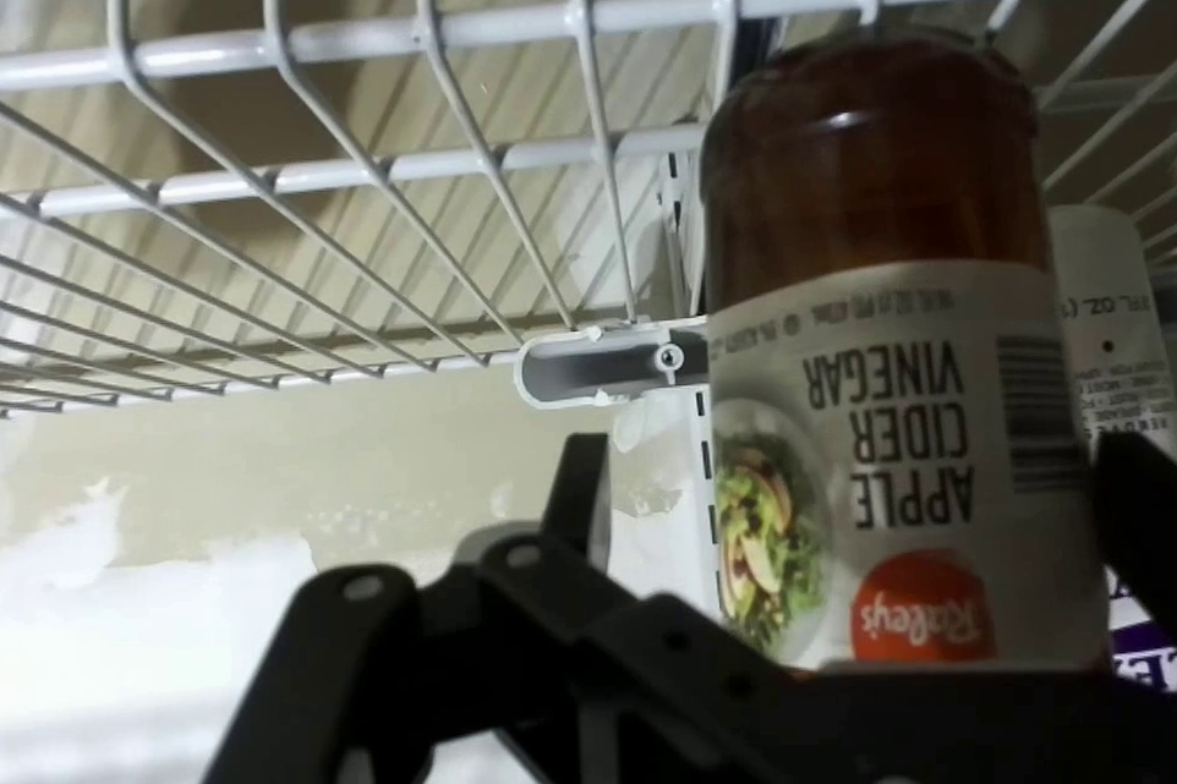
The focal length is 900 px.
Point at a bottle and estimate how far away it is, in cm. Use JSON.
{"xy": [907, 528], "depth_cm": 14.8}
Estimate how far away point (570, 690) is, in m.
0.099
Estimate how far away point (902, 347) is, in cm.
15.3
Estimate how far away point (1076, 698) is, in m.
0.091
